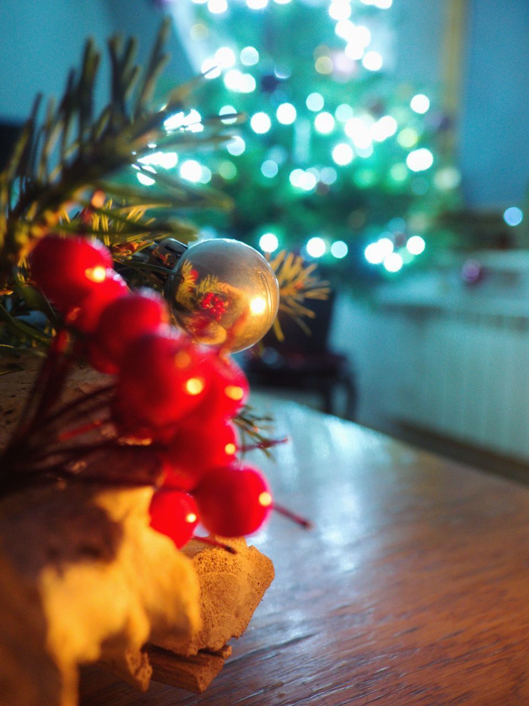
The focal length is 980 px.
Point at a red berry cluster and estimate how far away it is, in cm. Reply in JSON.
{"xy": [159, 390], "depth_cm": 16.7}
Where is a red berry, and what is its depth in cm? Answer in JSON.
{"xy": [160, 382], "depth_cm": 16.6}
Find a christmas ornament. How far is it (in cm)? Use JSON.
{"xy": [219, 290], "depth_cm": 23.3}
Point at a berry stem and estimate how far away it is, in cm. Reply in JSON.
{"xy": [292, 516], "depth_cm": 18.3}
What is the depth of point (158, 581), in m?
0.184
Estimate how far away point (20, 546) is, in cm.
16.8
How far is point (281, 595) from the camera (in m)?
0.307
